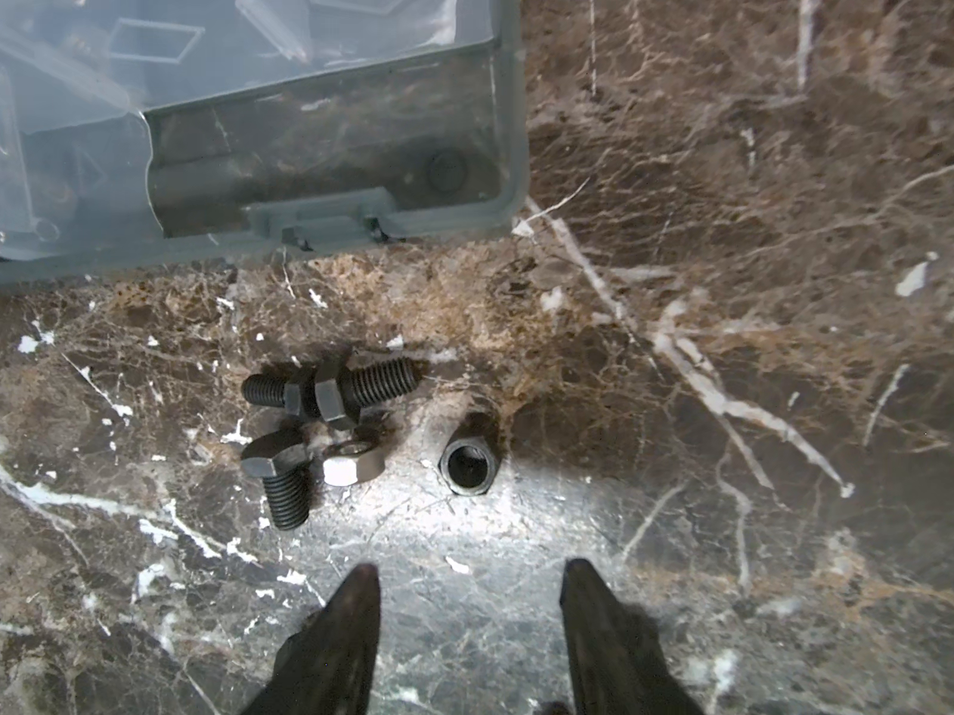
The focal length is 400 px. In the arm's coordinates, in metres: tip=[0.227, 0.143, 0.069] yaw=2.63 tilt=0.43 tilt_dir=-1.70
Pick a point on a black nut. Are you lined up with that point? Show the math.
Black nut: at (467, 466)
Spot straight below the gripper: (500, 484)
Gap right in the picture ≈ -0.011 m
Gap up in the picture ≈ 0.008 m
Picture right, in the arm's axes = (cos(yaw), sin(yaw)) = (cos(2.63), sin(2.63)) = (-0.872, 0.490)
Picture up, in the arm's axes = (-sin(yaw), cos(yaw)) = (-0.490, -0.872)
Move = gap right × picture right + gap up × picture up = -0.011 × (-0.872, 0.490) + 0.008 × (-0.490, -0.872) = (0.006, -0.012) m
Goal = tip + move = (0.227, 0.143) + (0.006, -0.012) = (0.233, 0.131) m
Length of the move = √(0.006² + (-0.012)²) = 0.013 m
Lined up (within 0.02 m)? 0.013 < 0.02, so yes
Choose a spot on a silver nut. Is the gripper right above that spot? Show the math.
Silver nut: at (349, 463)
Spot straight below the gripper: (500, 484)
Gap right in the picture ≈ -0.051 m
Gap up in the picture ≈ 0.011 m
Picture right, in the arm's axes = (cos(yaw), sin(yaw)) = (cos(2.63), sin(2.63)) = (-0.872, 0.490)
Picture up, in the arm's axes = (-sin(yaw), cos(yaw)) = (-0.490, -0.872)
Move = gap right × picture right + gap up × picture up = -0.051 × (-0.872, 0.490) + 0.011 × (-0.490, -0.872) = (0.039, -0.035) m
Goal = tip + move = (0.227, 0.143) + (0.039, -0.035) = (0.266, 0.108) m
Length of the move = √(0.039² + (-0.035)²) = 0.052 m
Lined up (within 0.02 m)? 0.052 ≥ 0.02, so no
